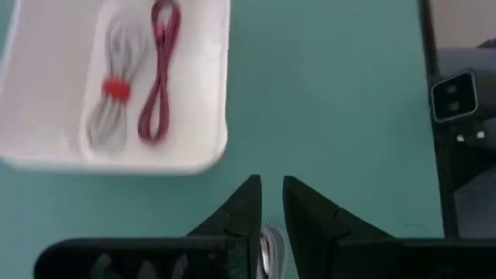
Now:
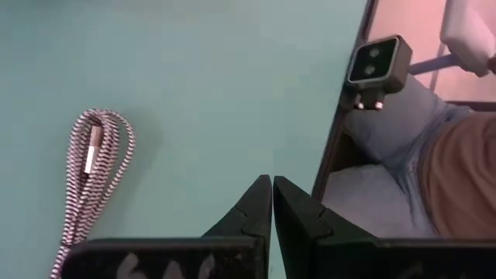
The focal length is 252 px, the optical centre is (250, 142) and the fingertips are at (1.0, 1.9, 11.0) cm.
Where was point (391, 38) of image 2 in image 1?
[463, 73]
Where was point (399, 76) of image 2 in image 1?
[491, 104]
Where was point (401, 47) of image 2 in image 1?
[479, 80]
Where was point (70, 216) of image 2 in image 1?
out of view
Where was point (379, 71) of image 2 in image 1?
[465, 106]
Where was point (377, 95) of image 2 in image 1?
[473, 126]
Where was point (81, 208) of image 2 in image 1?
out of view
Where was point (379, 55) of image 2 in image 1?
[458, 90]
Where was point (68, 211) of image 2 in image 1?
out of view
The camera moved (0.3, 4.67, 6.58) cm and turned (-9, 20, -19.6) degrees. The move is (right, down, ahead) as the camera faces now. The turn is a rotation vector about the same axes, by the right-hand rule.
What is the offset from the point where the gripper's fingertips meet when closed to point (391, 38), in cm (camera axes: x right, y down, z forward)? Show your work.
In image 1: (463, 73)
Lens distortion: small
Without the rotation = (463, 73) rotated by (9, -20, 19.6) degrees = (362, 98)
Shift in y = 98 − 38 = 60 px
Pixels from centre = 98 − 142 = -44 px
Depth = (focal length × move down − pixels from centre × move ahead) / shift = (252 × 4.67 − (-44) × 6.58) / 60 = (1176.84 − (-289.52)) / 60 = 1466.36 / 60 = 24.4 cm
Right of the camera ≈ 13.9 cm
Down from the camera ≈ -10.2 cm
From the fingertips = (right, down, depth) − fingertips = (13.9, -10.2, 24.4) − (1.0, 1.9, 11.0) = (12.9, -12.1, 13.4) cm
Would closing now pinch that exact spot? no
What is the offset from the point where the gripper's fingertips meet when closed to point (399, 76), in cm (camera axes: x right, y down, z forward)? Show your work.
In image 1: (491, 104)
Lens distortion: small
Without the rotation = (491, 104) rotated by (9, -20, 19.6) degrees = (368, 130)
Shift in y = 130 − 76 = 54 px
Pixels from centre = 130 − 142 = -12 px
Depth = (focal length × move down − pixels from centre × move ahead) / shift = (252 × 4.67 − (-12) × 6.58) / 54 = (1176.84 − (-78.96)) / 54 = 1255.8 / 54 = 23.3 cm
Right of the camera ≈ 14.0 cm
Down from the camera ≈ -6.2 cm
From the fingertips = (right, down, depth) − fingertips = (14.0, -6.2, 23.3) − (1.0, 1.9, 11.0) = (13.0, -8.1, 12.3) cm
Would closing now pinch that exact spot? no
